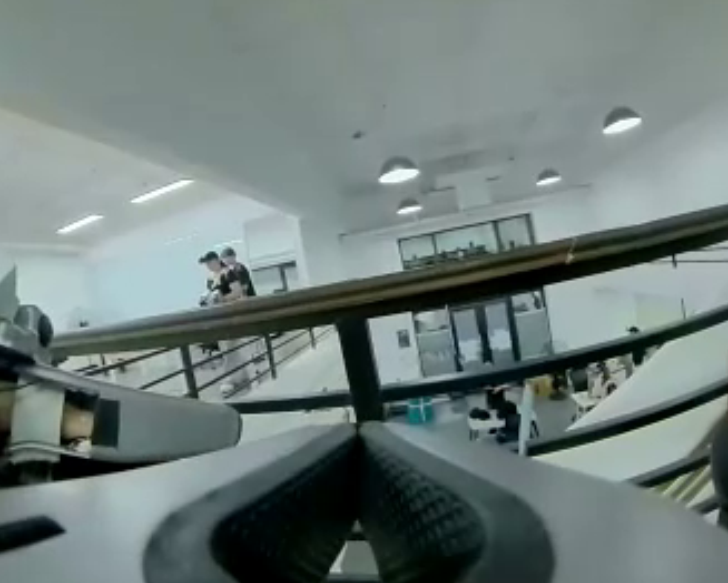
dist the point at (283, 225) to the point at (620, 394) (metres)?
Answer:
4.95 m.
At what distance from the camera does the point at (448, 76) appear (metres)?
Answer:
3.73 m.
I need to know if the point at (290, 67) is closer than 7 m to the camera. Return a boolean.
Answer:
True
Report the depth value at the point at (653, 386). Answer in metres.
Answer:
2.00 m.
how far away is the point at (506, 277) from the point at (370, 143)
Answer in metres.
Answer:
4.79 m.
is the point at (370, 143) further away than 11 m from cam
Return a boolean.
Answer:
False
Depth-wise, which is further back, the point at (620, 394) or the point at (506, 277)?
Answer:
The point at (620, 394).
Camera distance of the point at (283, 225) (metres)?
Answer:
5.40 m.
